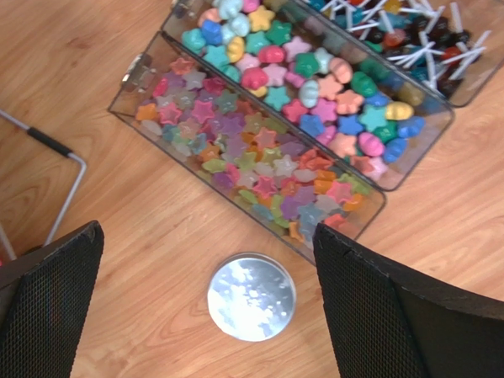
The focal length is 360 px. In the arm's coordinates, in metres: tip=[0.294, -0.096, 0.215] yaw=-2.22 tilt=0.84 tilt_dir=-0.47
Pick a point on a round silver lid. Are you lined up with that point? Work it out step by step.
Round silver lid: pixel (252, 297)
Going straight down, the gripper lands at: (249, 190)
Gap right in the picture ≈ 0.004 m
Gap up in the picture ≈ -0.104 m
Picture right, in the arm's axes = (cos(yaw), sin(yaw)) = (cos(-2.22), sin(-2.22)) = (-0.605, -0.797)
Picture up, in the arm's axes = (-sin(yaw), cos(yaw)) = (0.797, -0.605)
Move = gap right × picture right + gap up × picture up = 0.004 × (-0.605, -0.797) + (-0.104) × (0.797, -0.605) = (-0.085, 0.060) m
New position = tip + move = (0.294, -0.096) + (-0.085, 0.060) = (0.209, -0.036) m
Length of the move = √((-0.085)² + 0.060²) = 0.104 m
Lined up (within 0.02 m)? 0.104 ≥ 0.02, so no
